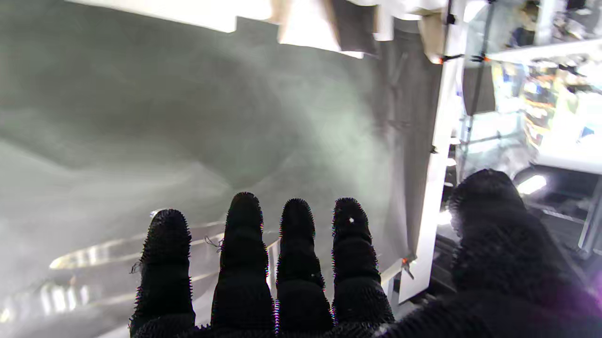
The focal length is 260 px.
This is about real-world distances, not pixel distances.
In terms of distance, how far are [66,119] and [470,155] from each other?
2.424 meters

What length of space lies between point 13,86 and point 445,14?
1.340m

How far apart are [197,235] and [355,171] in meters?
0.570

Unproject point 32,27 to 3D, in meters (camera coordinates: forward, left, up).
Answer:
(0.385, 0.404, 0.223)

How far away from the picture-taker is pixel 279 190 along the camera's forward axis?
0.731 meters

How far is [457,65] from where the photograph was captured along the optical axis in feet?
3.836

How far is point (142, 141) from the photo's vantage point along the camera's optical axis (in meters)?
0.500

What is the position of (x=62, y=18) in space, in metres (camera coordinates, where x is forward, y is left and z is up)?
(0.406, 0.374, 0.249)

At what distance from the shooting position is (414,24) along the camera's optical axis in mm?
1004

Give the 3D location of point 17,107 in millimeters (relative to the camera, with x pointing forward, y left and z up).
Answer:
(388, 429, 101)

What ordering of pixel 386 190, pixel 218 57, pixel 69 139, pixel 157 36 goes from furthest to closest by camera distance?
1. pixel 386 190
2. pixel 218 57
3. pixel 157 36
4. pixel 69 139

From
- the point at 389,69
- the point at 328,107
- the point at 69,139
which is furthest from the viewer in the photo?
the point at 389,69

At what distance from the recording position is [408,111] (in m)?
1.052

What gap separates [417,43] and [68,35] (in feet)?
3.631

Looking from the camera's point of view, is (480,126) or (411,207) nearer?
(411,207)

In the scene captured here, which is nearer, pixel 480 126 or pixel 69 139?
pixel 69 139

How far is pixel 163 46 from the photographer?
1.648 feet

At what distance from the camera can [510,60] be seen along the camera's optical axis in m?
2.072

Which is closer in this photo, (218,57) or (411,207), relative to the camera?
(218,57)

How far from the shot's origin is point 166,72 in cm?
51.0

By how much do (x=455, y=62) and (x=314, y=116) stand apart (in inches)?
32.80

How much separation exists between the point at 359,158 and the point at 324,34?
417 mm

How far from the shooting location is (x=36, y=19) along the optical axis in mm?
386
